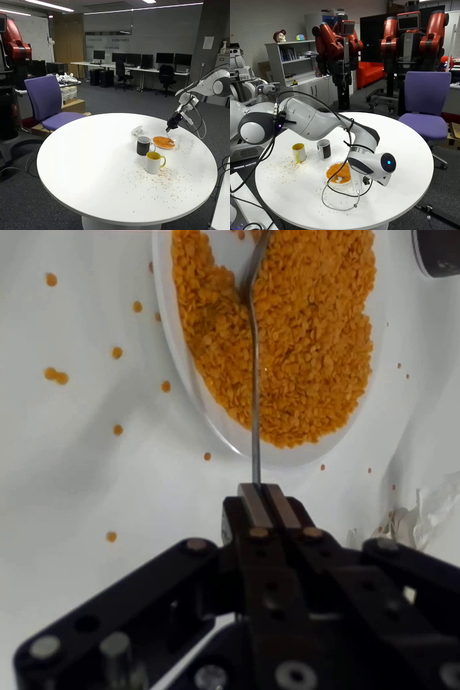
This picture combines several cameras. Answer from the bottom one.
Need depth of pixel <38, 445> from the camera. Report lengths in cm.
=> 14.3 centimetres
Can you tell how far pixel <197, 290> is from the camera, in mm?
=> 179 millimetres
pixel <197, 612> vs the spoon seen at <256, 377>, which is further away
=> the spoon seen at <256, 377>
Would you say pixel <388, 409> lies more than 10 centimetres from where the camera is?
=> yes
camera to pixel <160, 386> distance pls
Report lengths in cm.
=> 18.1 centimetres
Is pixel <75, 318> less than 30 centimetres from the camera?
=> yes
